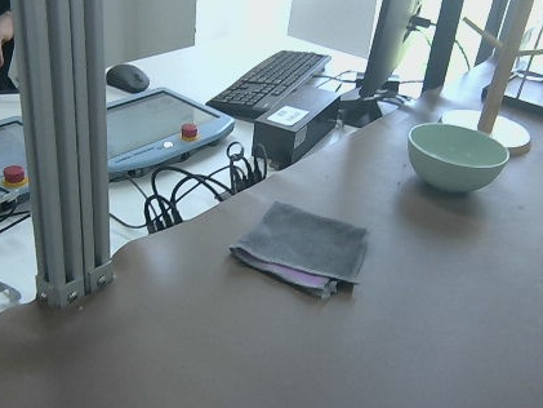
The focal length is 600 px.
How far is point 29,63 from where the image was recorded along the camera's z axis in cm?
43.4

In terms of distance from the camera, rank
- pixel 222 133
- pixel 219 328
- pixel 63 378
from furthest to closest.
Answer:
pixel 222 133 > pixel 219 328 > pixel 63 378

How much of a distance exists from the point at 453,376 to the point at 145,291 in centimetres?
29.3

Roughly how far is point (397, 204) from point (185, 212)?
307 millimetres

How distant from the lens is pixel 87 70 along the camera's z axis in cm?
46.9

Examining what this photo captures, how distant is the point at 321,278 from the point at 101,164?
24.9 centimetres

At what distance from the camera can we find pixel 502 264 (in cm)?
68.7

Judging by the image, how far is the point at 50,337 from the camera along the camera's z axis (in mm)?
510

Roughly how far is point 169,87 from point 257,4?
5.215ft

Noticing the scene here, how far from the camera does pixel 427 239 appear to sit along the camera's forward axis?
2.350ft

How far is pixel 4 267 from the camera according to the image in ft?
2.389

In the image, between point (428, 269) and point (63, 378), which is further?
point (428, 269)

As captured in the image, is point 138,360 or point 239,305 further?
point 239,305

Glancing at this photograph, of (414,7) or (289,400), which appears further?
(414,7)

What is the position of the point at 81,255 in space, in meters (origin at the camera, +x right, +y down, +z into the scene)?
(-0.173, 0.046, 0.541)

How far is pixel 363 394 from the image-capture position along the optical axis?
1.627 feet

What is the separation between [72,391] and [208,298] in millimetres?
159

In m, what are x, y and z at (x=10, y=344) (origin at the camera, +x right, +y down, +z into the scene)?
(-0.220, 0.118, 0.497)

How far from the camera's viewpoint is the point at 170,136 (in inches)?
41.91

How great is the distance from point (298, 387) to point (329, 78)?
3.409ft

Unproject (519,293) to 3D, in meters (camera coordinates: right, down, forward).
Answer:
(0.261, 0.095, 0.641)

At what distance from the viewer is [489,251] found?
2.324ft

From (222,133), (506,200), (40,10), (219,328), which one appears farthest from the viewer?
(222,133)
